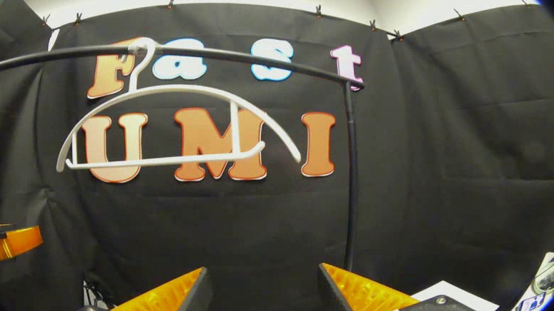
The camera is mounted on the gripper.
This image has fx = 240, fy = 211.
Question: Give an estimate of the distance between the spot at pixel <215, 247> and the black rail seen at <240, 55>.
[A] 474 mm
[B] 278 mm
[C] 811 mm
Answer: C

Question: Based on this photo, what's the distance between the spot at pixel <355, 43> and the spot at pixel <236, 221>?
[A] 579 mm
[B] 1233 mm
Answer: B

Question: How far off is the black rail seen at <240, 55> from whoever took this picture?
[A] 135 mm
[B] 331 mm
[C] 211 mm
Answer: B

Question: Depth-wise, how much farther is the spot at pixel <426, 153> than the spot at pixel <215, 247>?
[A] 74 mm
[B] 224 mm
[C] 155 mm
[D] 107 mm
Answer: B

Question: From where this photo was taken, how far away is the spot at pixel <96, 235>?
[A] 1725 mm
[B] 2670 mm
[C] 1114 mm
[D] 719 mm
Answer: D

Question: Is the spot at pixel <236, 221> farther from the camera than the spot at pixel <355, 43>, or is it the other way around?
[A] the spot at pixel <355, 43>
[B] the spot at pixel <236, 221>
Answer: A

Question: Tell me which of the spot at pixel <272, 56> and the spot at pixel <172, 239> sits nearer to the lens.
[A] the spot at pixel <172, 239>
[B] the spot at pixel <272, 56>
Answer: A

